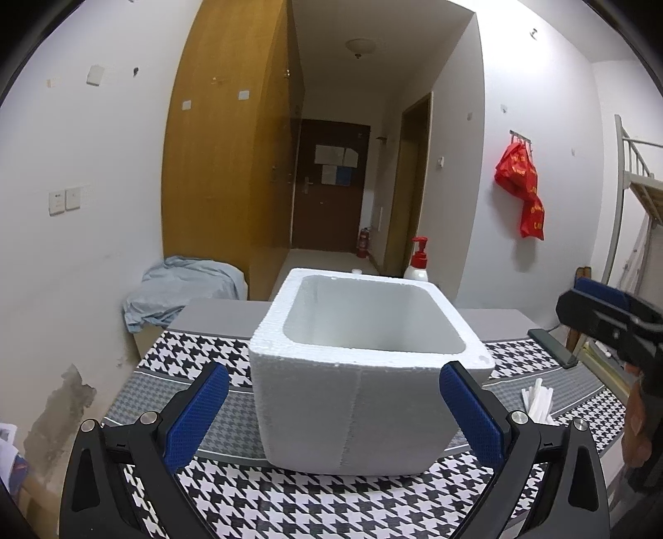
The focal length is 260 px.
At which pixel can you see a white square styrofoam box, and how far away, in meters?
[356, 398], 0.162 meters

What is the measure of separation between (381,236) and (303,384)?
10.563 ft

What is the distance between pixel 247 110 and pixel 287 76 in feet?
3.117

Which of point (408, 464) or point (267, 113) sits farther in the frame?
point (267, 113)

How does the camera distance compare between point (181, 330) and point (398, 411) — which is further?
point (181, 330)

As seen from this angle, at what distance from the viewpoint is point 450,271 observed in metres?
1.562

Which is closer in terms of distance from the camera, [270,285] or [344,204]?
[270,285]

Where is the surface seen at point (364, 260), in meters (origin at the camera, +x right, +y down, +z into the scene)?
(0.453, -0.406, 3.672)

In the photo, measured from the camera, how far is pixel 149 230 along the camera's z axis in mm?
1148

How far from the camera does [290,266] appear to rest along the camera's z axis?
3.139 m

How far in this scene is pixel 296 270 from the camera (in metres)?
0.306

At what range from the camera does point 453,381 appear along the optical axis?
94 millimetres

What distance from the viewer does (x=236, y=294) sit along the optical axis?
1315 mm

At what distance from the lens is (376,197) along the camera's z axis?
3.535 metres

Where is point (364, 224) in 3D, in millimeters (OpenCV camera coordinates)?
(474, -990, 3873)

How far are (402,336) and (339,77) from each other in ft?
11.888

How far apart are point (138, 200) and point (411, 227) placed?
2370 mm

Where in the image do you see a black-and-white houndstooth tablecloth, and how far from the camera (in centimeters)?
(314,506), 17.8 centimeters

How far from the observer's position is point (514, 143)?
107.9 centimetres
